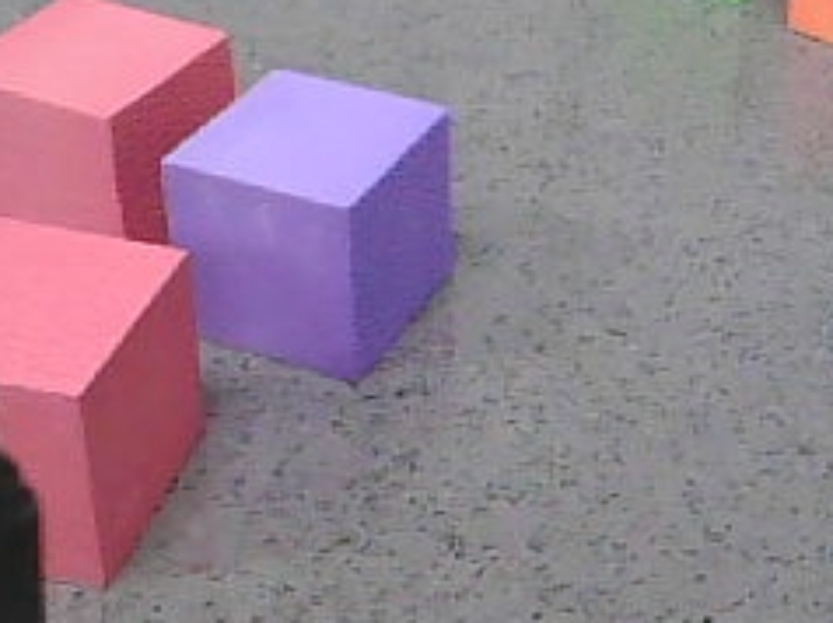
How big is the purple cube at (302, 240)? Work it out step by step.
Real span ≈ 8.2 cm
Opposite edges: (276, 359), (338, 83)
Apparent span = √((338 - 276)² + (359 - 83)²) = 283 px
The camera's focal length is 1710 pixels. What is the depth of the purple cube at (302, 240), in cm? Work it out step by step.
Depth = focal length × real span / apparent span = 1710 × 8.2 / 283 = 49.5 cm
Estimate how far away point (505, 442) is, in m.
0.47
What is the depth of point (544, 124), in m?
0.61
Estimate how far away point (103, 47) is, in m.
0.53
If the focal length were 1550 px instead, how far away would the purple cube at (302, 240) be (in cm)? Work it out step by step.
Depth = focal length × real span / apparent span = 1550 × 8.2 / 283 = 44.9 cm
